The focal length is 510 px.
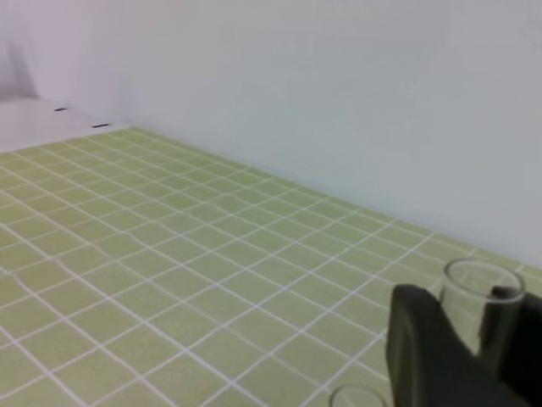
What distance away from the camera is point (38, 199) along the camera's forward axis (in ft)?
1.961

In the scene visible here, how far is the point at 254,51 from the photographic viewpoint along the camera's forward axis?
0.685 metres

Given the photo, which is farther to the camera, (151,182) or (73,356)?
(151,182)

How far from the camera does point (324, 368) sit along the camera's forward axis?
371 mm

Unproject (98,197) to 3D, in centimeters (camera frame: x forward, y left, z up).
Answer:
(61.4, 19.4, 2.5)

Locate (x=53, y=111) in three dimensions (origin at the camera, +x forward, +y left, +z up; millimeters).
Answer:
(986, 396, 202)

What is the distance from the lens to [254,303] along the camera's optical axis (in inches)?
17.25

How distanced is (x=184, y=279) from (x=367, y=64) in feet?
1.058

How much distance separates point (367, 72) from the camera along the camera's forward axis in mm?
590

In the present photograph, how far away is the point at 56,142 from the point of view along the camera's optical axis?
2.616 ft

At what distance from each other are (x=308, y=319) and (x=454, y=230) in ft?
0.821

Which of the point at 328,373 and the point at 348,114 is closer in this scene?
the point at 328,373

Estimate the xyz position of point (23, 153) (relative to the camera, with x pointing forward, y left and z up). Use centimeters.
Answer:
(73.6, 33.8, 9.2)

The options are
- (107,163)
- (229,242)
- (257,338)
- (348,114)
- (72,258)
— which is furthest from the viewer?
(107,163)

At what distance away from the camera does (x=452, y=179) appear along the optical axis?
56.8 cm

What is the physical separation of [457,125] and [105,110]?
0.647 meters

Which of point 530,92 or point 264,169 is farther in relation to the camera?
point 264,169

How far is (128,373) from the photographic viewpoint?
0.352 metres

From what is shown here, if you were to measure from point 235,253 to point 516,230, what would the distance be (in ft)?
0.965

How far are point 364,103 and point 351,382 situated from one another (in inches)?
13.94

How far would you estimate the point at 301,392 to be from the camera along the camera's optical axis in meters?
0.349

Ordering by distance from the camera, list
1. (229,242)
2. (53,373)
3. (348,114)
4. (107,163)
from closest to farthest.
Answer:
(53,373) < (229,242) < (348,114) < (107,163)

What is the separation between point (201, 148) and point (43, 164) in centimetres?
23.1
